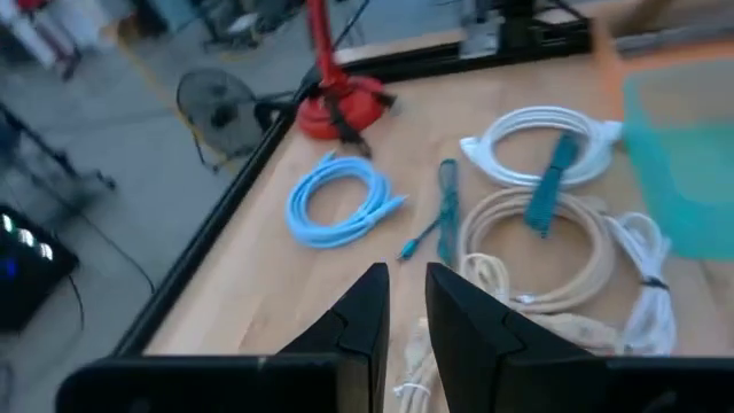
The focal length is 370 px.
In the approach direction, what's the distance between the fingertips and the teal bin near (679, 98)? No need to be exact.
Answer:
For the fingertips to be even with the teal bin near (679, 98), the arm must advance 28 centimetres.
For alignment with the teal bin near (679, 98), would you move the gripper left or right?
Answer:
Horizontally, the teal bin near (679, 98) is offset from the gripper to the right.
